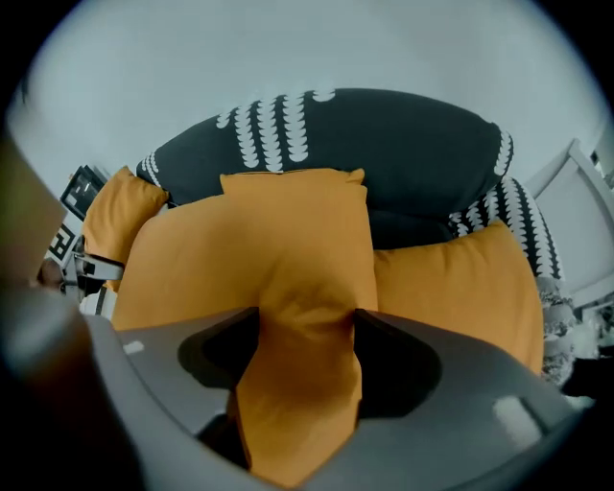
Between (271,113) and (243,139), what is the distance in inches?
3.90

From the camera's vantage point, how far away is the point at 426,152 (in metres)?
0.22

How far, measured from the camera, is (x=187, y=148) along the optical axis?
34.0 cm

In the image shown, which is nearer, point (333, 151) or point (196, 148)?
point (333, 151)

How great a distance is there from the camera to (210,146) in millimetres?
327

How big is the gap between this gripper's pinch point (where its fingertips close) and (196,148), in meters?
0.54

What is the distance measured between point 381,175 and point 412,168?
0.07m

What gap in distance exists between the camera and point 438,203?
11.37 inches

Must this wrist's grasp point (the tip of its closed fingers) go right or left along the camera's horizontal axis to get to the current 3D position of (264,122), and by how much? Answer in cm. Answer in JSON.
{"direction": "left", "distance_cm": 9.1}

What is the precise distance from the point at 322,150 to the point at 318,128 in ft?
0.15

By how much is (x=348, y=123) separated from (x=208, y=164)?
412mm

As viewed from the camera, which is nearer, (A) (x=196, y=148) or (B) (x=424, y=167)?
(B) (x=424, y=167)

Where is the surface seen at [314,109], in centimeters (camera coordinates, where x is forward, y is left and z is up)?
(23.4, -1.4, 27.1)

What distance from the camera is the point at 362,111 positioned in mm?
216

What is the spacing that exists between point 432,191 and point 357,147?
0.21 m

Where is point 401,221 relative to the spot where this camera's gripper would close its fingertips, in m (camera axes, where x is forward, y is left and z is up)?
(0.229, -0.252, 0.108)

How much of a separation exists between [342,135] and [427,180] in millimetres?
217

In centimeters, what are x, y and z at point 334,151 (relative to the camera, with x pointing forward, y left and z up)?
(28.1, -5.9, 19.8)

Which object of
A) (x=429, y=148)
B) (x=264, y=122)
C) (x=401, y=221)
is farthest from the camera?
(x=401, y=221)

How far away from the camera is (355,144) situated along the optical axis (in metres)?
0.26

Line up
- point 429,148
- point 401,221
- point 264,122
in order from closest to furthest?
point 429,148, point 264,122, point 401,221

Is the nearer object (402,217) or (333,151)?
(333,151)

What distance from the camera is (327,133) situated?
0.26 meters

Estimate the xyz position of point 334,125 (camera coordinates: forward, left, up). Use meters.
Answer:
(0.246, -0.055, 0.240)

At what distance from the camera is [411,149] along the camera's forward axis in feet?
0.76

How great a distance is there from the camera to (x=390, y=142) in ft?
0.78
